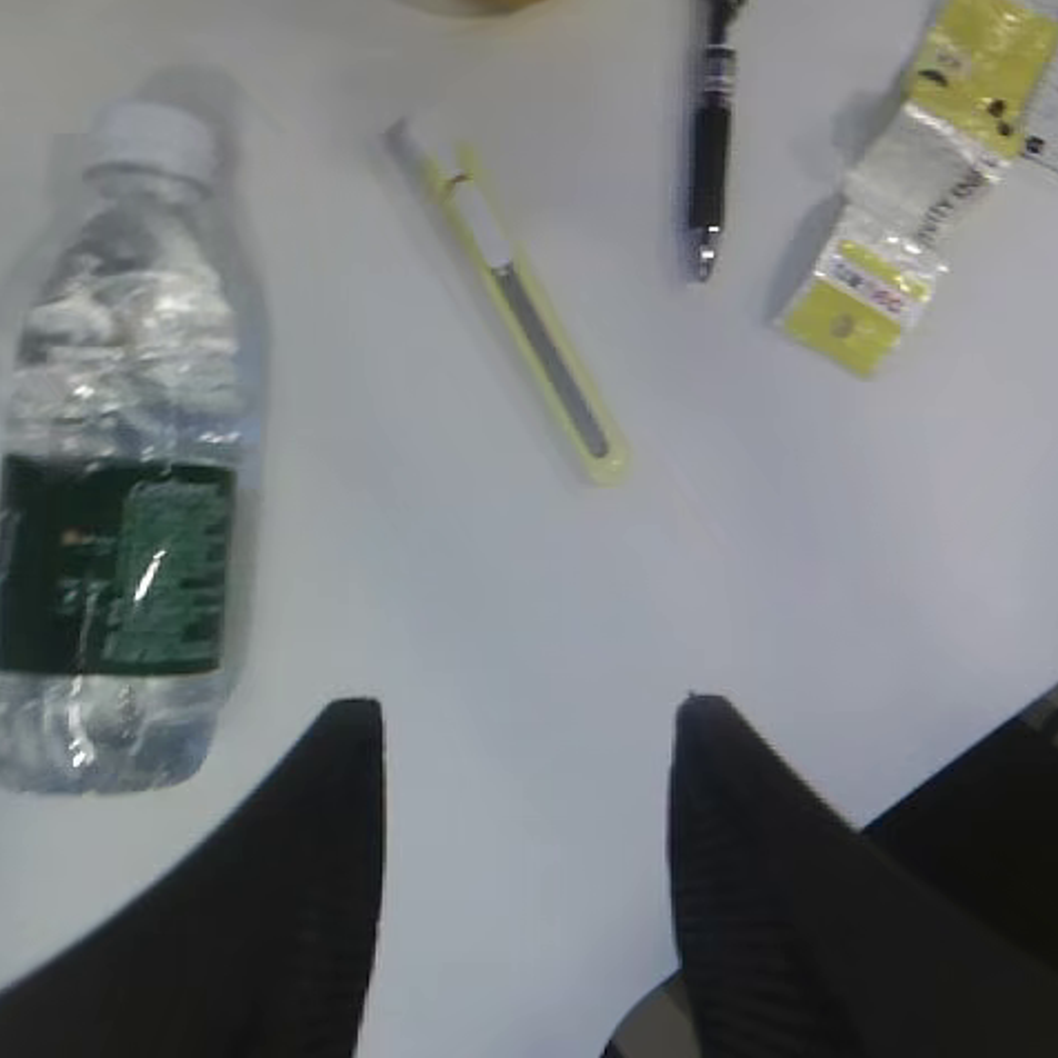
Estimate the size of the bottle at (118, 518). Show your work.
Actual size ≈ 18.0 cm
Edges: (94, 792), (156, 106)
Size in pixels = √((156 - 94)² + (792 - 106)²) = 689 px
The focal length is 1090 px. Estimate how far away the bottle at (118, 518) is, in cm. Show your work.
Depth = focal length · actual size / size in pixels = 1090 · 18.0 / 689 = 28.5 cm
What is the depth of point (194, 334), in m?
0.295
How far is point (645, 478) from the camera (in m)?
0.348
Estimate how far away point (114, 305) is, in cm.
28.5
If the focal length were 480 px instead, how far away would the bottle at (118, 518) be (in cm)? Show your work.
Depth = focal length · actual size / size in pixels = 480 · 18.0 / 689 = 12.5 cm
